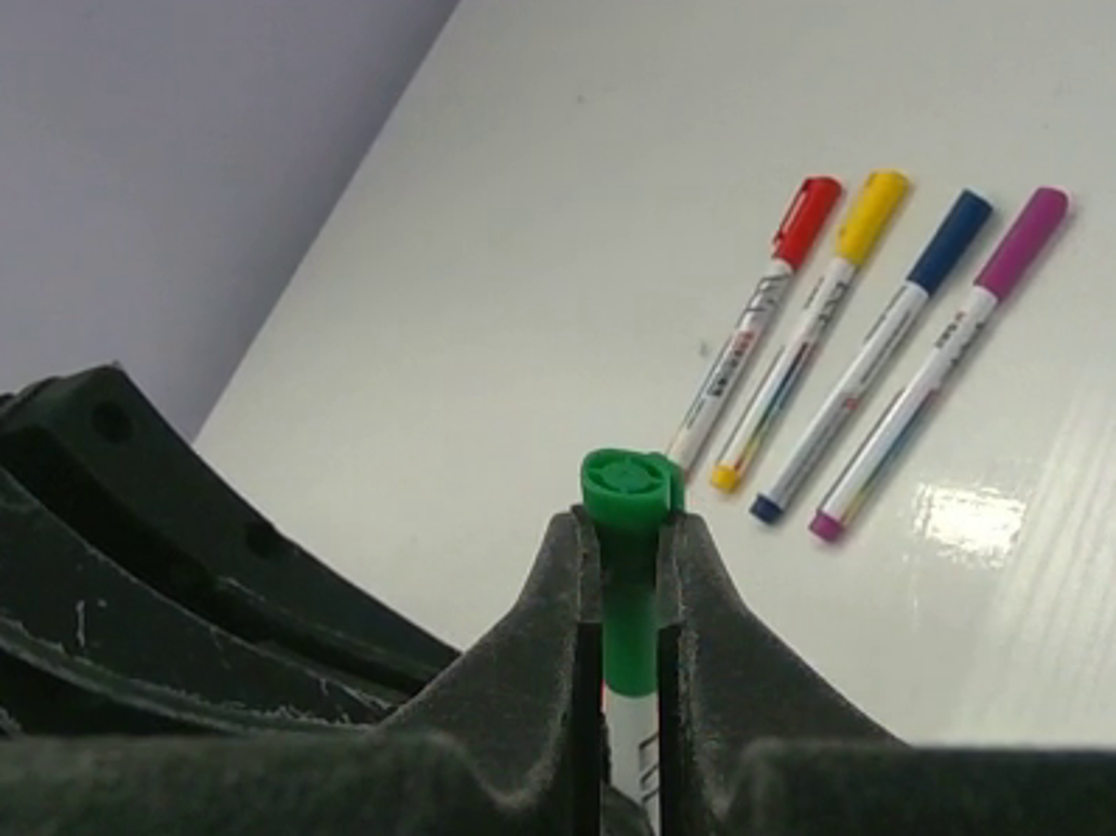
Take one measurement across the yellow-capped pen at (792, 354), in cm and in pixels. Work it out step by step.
Real size ≈ 14.0 cm
Endpoints: (718, 488), (895, 172)
Size in pixels = √((895 - 718)² + (488 - 172)²) = 362 px
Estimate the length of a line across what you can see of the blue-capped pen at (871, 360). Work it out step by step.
Real size ≈ 13.7 cm
Endpoints: (765, 519), (980, 198)
Size in pixels = √((980 - 765)² + (519 - 198)²) = 386 px
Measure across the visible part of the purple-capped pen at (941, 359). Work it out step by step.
Real size ≈ 14.2 cm
Endpoints: (819, 535), (1060, 190)
Size in pixels = √((1060 - 819)² + (535 - 190)²) = 421 px
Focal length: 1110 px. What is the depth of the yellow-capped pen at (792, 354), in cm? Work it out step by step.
Depth = focal length · real size / size in pixels = 1110 · 14.0 / 362 = 42.9 cm
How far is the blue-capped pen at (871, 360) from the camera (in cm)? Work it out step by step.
Depth = focal length · real size / size in pixels = 1110 · 13.7 / 386 = 39.4 cm
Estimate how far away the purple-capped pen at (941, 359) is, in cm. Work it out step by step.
Depth = focal length · real size / size in pixels = 1110 · 14.2 / 421 = 37.4 cm
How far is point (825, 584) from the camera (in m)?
0.362
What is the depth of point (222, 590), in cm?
18.4
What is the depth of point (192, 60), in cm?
74.5
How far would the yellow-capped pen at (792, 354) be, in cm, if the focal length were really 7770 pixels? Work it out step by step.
Depth = focal length · real size / size in pixels = 7770 · 14.0 / 362 = 300.5 cm
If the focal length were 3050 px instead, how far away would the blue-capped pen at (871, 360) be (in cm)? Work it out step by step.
Depth = focal length · real size / size in pixels = 3050 · 13.7 / 386 = 108.3 cm
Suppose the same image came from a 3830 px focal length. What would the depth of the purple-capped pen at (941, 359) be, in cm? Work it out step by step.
Depth = focal length · real size / size in pixels = 3830 · 14.2 / 421 = 129.2 cm
